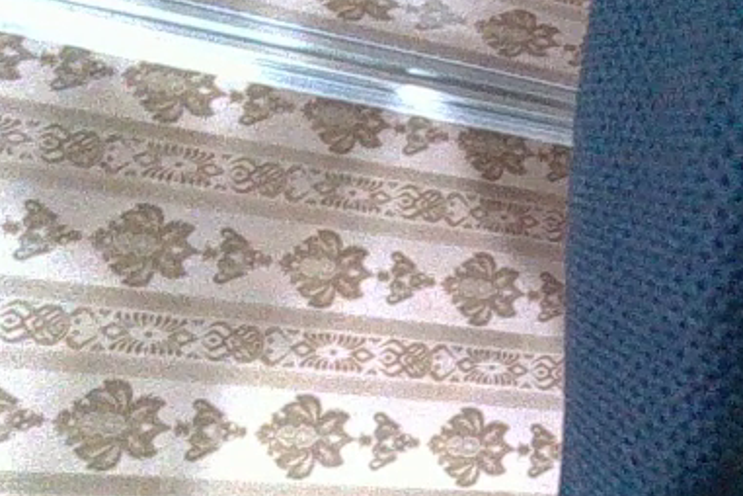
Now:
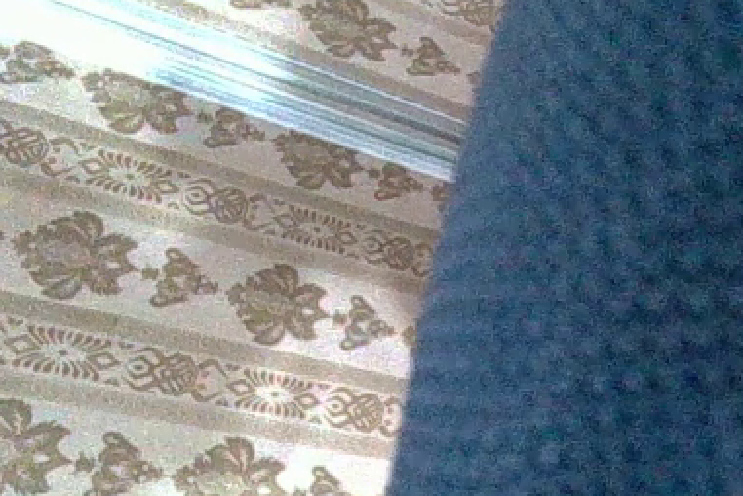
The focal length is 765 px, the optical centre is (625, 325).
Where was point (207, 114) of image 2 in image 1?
[238, 92]
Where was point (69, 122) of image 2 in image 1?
[118, 120]
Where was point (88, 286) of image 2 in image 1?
[159, 272]
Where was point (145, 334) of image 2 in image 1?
[214, 311]
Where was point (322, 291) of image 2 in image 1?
[364, 252]
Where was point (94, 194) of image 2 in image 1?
[151, 186]
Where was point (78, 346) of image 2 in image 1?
[160, 327]
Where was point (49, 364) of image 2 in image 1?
[139, 346]
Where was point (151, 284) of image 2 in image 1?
[212, 263]
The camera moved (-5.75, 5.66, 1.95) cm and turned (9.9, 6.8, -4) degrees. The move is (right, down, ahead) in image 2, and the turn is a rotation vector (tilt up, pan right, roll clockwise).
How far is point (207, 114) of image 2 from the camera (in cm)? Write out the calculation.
Match in image 1: (238, 92)
Lens distortion: small
Without the rotation = (238, 92) rotated by (-9.9, -6.8, 4) degrees = (149, 190)
Parallax in y = 190 − 114 = 76 px
Pixels from centre = 190 − 325 = -135 px
Depth = (focal length × move down − pixels from centre × move ahead) ÷ parallax = (765 × 5.66 − (-135) × 1.95) ÷ 76 = (4329.9 − (-263.25)) ÷ 76 = 4593.15 ÷ 76 = 60.4 cm
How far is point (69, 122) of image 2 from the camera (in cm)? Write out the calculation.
Match in image 1: (118, 120)
Lens distortion: too large to triangulate
Depth ≈ 55.8 cm
